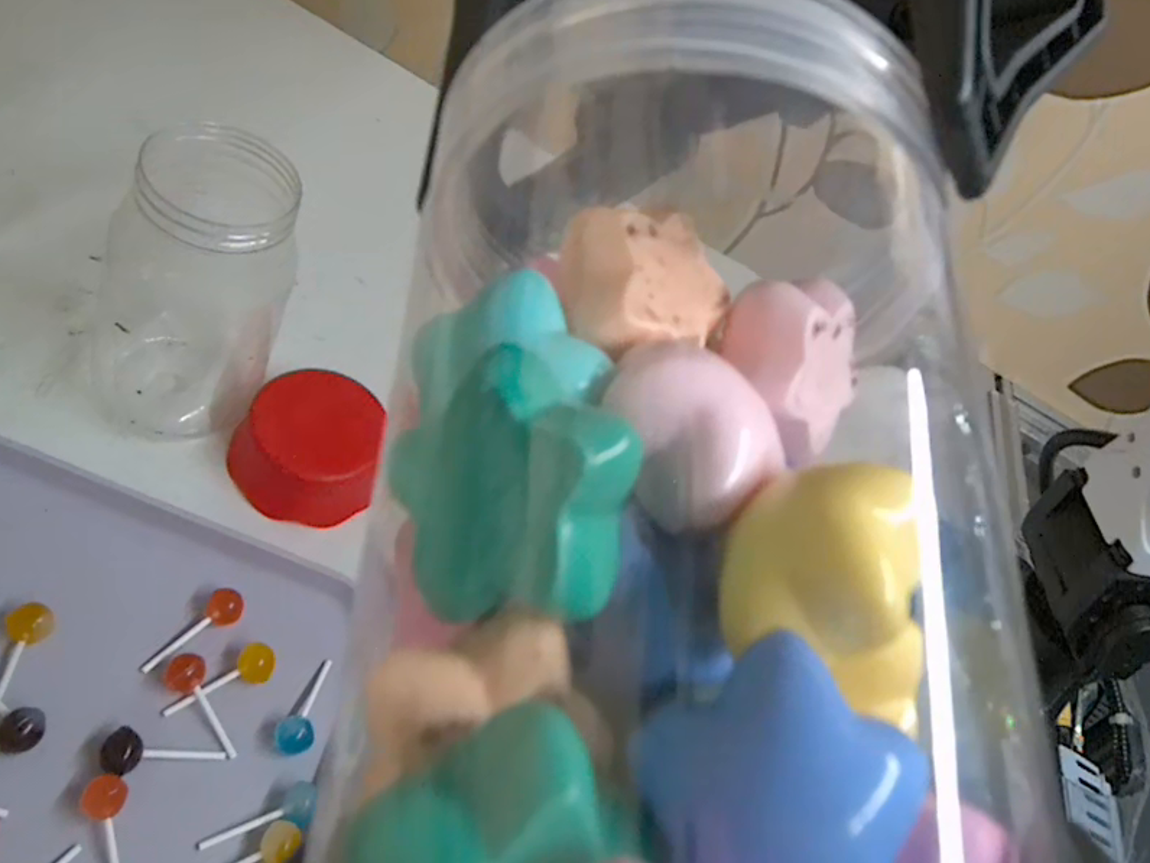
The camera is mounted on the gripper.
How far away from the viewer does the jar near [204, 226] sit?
Close to 15.1 inches.
